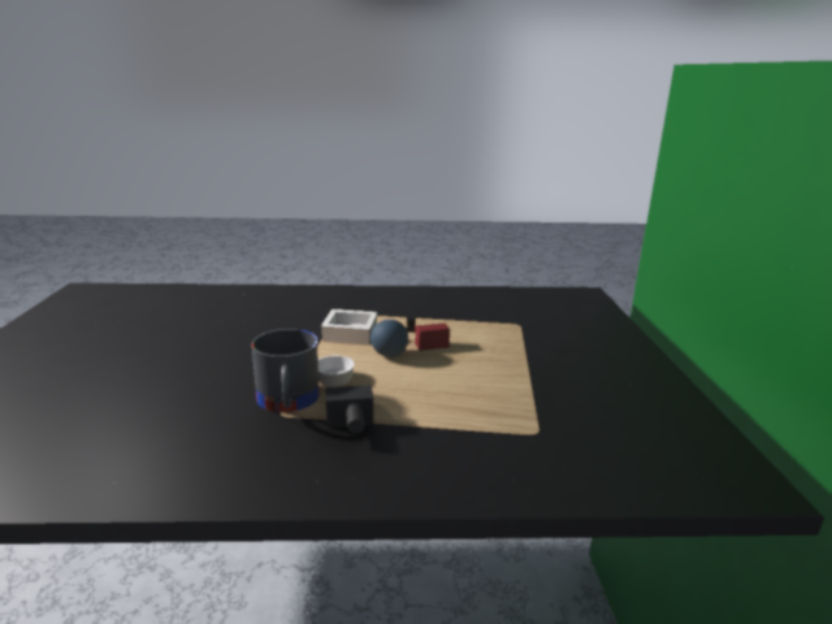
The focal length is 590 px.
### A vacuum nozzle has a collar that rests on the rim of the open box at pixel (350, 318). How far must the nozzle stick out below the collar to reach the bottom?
24 millimetres.

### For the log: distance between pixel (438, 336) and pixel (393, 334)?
101 millimetres.

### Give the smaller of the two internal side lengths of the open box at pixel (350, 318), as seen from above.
62 millimetres.

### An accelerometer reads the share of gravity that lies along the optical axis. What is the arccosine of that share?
68 deg.

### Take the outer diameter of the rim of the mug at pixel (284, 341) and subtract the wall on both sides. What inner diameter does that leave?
89 millimetres.

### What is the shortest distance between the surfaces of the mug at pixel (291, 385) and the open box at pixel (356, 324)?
149 millimetres.

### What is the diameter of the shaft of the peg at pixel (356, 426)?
22 millimetres.

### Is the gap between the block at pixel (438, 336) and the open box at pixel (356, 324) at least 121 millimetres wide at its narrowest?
Nope.

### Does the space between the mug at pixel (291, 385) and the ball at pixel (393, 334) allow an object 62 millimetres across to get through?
Yep.

